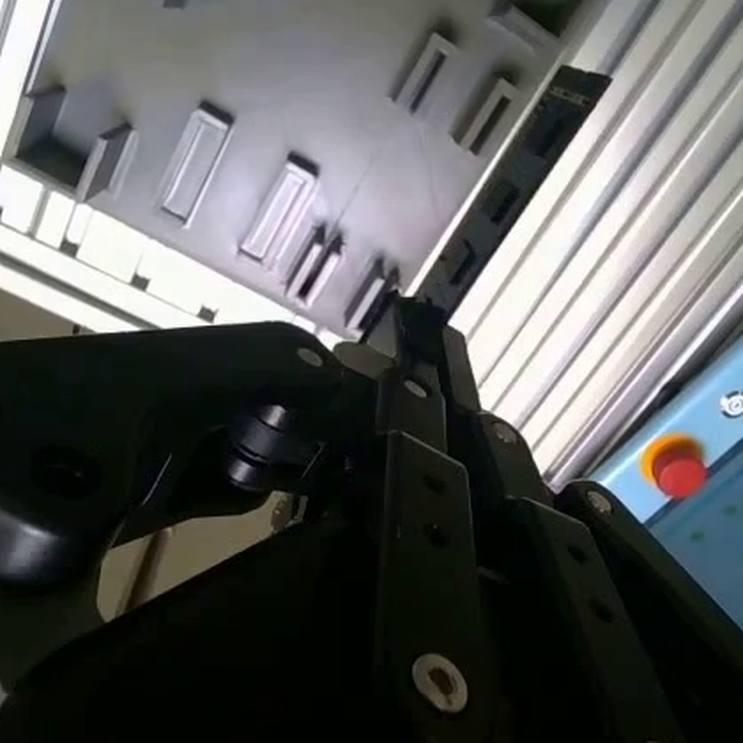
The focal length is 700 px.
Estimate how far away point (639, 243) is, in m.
0.385
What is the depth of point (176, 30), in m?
0.317
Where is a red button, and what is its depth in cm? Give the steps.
Position in the image: (678, 469)
Edge pixels: (654, 479), (703, 465)
Apparent size = sqrt((703 - 654)^2 + (479 - 465)^2) = 51 px
Actual size ≈ 2.8 cm
Depth = focal length * actual size / apparent size = 700 * 2.8 / 51 = 38.4 cm
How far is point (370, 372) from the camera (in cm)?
12.7
